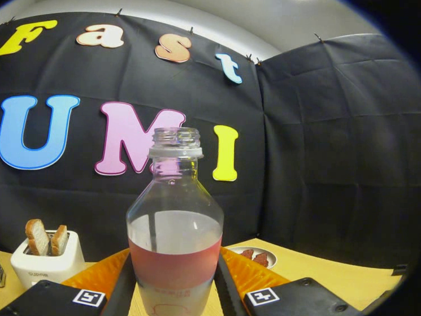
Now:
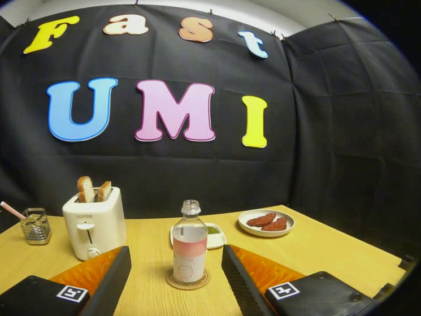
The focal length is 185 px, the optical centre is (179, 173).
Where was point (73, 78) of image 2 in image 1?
[33, 92]
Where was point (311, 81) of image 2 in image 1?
[283, 108]
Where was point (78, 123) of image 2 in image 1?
[31, 148]
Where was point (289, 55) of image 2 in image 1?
[262, 81]
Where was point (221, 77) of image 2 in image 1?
[194, 103]
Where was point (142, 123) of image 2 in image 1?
[103, 153]
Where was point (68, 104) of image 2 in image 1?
[21, 123]
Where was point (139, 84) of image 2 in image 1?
[104, 106]
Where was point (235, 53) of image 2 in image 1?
[210, 77]
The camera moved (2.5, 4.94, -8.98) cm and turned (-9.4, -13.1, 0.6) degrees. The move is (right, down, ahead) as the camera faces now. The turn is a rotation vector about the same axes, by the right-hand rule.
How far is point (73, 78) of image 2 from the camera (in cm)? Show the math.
Same point in image 1: (33, 92)
Lens distortion: too large to triangulate
Depth ≈ 59.2 cm
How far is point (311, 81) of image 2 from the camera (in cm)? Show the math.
Same point in image 1: (283, 108)
Lens distortion: too large to triangulate
Depth ≈ 82.9 cm
